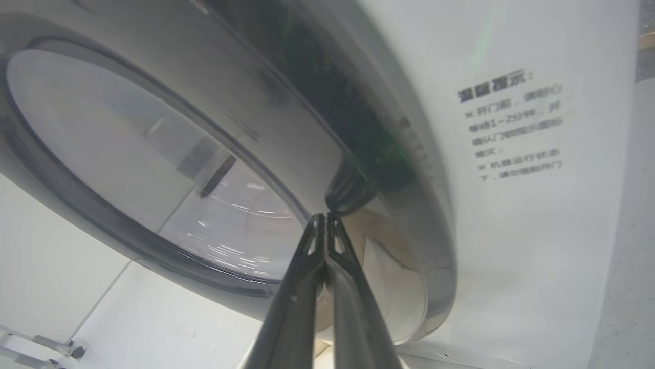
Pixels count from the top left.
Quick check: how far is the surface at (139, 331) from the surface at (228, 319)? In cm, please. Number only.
54.4
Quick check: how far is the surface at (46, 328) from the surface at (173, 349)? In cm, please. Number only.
91.1
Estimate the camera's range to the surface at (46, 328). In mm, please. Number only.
1158
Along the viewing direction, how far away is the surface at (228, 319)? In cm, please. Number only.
82.2
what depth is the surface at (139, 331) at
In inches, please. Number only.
40.8
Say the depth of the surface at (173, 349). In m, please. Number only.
0.855
